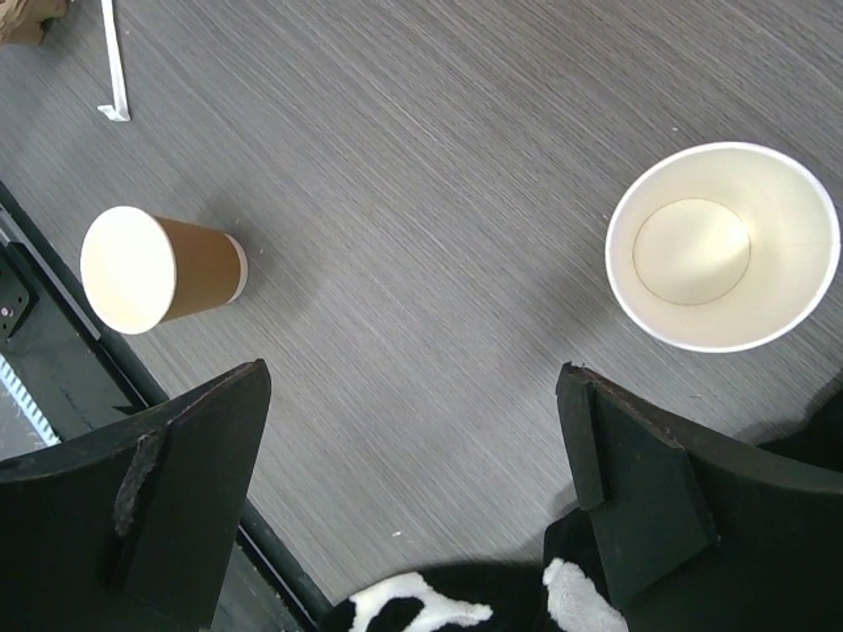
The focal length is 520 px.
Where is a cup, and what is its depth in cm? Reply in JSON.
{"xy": [725, 236], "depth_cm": 29.0}
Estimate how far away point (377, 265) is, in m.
0.387
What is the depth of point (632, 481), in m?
0.103
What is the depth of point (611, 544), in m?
0.114
